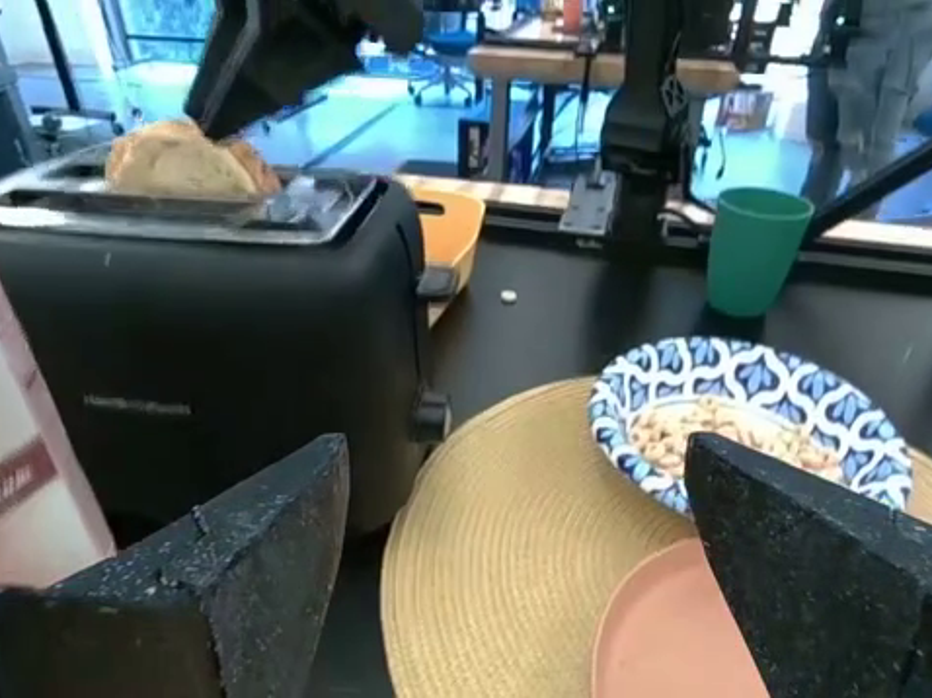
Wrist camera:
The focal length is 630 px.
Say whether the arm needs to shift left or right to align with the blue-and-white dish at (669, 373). right
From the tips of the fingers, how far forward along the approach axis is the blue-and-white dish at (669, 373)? 0.325 m
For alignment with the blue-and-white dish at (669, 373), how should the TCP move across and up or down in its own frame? right 0.139 m; down 0.113 m
